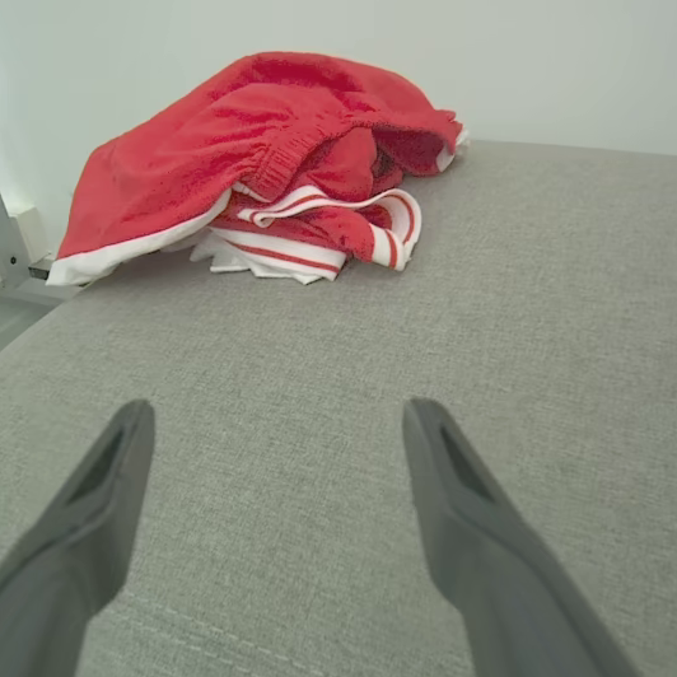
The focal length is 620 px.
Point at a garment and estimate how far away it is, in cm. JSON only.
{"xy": [269, 162], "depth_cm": 32.1}
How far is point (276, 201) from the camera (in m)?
0.336
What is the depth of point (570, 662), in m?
0.066
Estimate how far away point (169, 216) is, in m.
0.328
